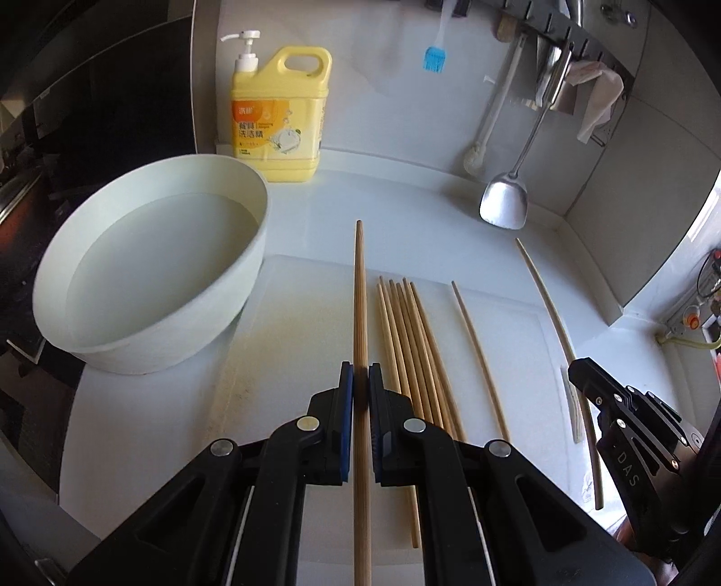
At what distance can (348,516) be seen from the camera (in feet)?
0.497

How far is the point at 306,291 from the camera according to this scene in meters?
0.265

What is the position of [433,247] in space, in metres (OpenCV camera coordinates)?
(0.098, -0.073, 0.358)

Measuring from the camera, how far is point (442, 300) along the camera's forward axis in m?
0.289

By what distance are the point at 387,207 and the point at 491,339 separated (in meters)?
0.247

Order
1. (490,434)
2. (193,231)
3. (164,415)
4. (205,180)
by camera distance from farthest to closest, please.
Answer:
(205,180)
(193,231)
(490,434)
(164,415)

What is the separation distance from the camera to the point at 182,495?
0.042 meters

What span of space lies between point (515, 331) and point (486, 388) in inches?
3.60

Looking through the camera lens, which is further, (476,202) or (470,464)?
(476,202)

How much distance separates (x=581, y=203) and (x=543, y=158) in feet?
0.501

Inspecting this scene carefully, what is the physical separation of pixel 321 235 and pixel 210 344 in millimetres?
186

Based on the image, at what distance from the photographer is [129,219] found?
0.267 metres

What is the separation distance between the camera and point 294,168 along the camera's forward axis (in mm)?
380

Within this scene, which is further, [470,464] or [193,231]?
[193,231]

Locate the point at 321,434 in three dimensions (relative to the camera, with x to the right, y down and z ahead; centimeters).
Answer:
(-1.1, 3.7, 7.1)

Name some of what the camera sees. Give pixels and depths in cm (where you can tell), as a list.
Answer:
- white cutting board [307,289]: 26.7 cm
- white basin [149,271]: 22.9 cm
- single chopstick [480,356]: 25.2 cm
- blue brush [435,59]
- yellow detergent bottle [280,113]: 30.2 cm
- metal spatula [505,203]: 40.1 cm

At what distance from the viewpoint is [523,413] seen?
0.220 m

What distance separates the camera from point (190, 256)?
0.250m
